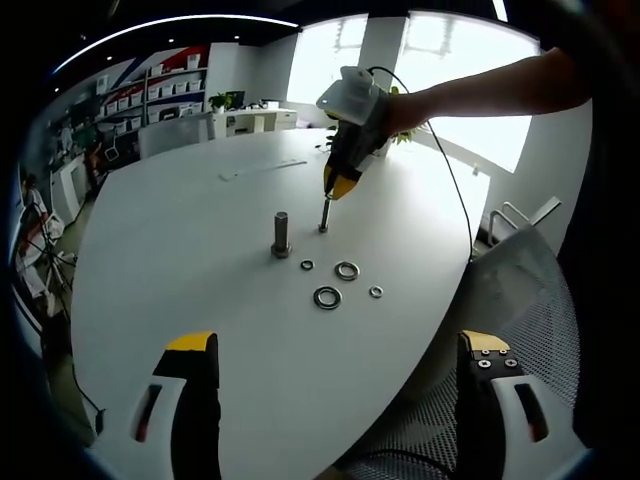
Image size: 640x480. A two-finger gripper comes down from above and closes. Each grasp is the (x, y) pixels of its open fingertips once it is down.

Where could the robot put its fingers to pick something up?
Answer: [[264, 235], [297, 230]]

